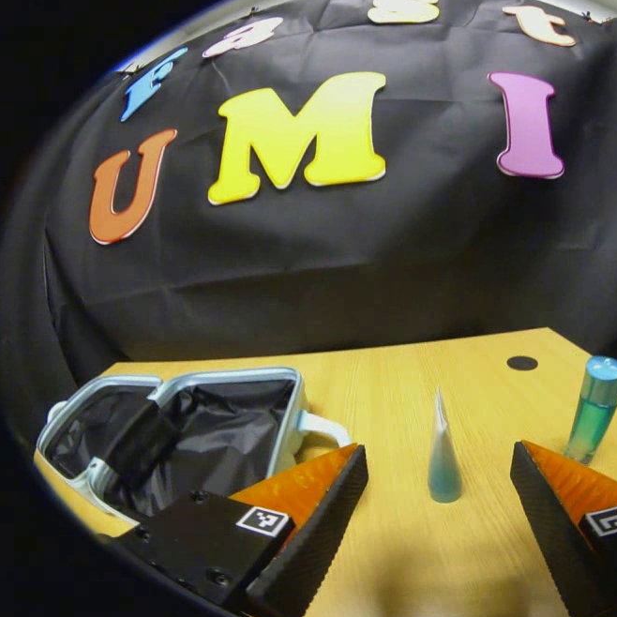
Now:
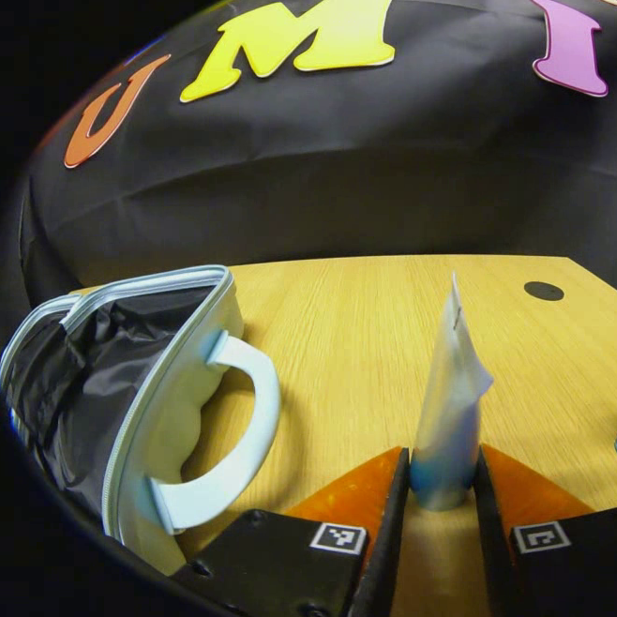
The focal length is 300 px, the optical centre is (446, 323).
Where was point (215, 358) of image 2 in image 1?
[302, 427]
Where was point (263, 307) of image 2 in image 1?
[315, 391]
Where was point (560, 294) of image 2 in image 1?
[535, 364]
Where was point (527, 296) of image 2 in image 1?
[509, 370]
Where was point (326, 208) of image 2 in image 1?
[351, 310]
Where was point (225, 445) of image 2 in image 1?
hidden
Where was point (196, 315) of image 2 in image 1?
[287, 404]
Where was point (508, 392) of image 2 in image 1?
[491, 440]
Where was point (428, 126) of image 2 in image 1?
[420, 237]
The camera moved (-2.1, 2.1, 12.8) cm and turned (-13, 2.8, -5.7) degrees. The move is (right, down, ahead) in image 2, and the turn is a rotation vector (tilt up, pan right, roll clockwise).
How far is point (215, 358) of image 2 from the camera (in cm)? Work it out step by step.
In image 1: (302, 427)
Lens distortion: too large to triangulate
Depth by eye ≈ 15.9 cm
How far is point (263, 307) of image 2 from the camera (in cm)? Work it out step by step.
In image 1: (315, 391)
Lens distortion: too large to triangulate
Depth by eye ≈ 28.7 cm
